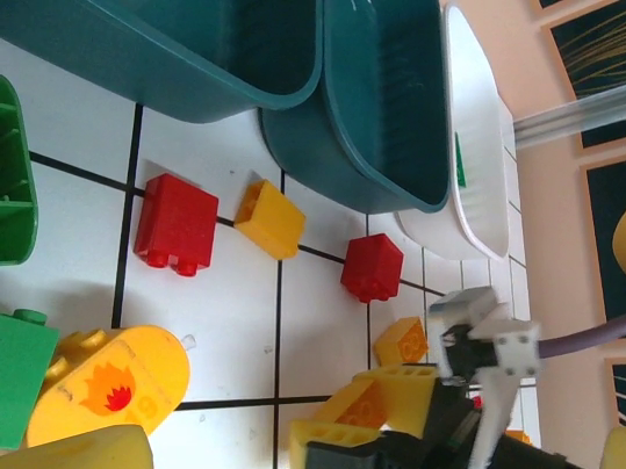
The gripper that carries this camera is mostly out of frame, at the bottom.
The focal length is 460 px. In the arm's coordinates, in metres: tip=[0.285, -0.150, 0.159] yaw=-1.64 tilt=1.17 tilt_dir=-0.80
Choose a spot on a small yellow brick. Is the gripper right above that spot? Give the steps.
Small yellow brick: pixel (270, 218)
Spot straight below the gripper: (39, 434)
Gap right in the picture ≈ 0.091 m
Gap up in the picture ≈ 0.118 m
Picture right, in the arm's axes = (cos(yaw), sin(yaw)) = (cos(-1.64), sin(-1.64)) = (-0.069, -0.998)
Picture up, in the arm's axes = (-sin(yaw), cos(yaw)) = (0.998, -0.069)
Move = gap right · picture right + gap up · picture up = 0.091 · (-0.069, -0.998) + 0.118 · (0.998, -0.069) = (0.111, -0.099) m
Target = tip + move = (0.285, -0.150) + (0.111, -0.099) = (0.396, -0.249) m
Length of the move = √(0.111² + (-0.099)²) = 0.149 m
Lined up (within 0.02 m)? 0.149 ≥ 0.02, so no
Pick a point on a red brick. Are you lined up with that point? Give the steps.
Red brick: pixel (175, 224)
Spot straight below the gripper: (39, 434)
Gap right in the picture ≈ 0.033 m
Gap up in the picture ≈ 0.093 m
Picture right, in the arm's axes = (cos(yaw), sin(yaw)) = (cos(-1.64), sin(-1.64)) = (-0.069, -0.998)
Picture up, in the arm's axes = (-sin(yaw), cos(yaw)) = (0.998, -0.069)
Move = gap right · picture right + gap up · picture up = 0.033 · (-0.069, -0.998) + 0.093 · (0.998, -0.069) = (0.091, -0.039) m
Target = tip + move = (0.285, -0.150) + (0.091, -0.039) = (0.376, -0.189) m
Length of the move = √(0.091² + (-0.039)²) = 0.099 m
Lined up (within 0.02 m)? 0.099 ≥ 0.02, so no
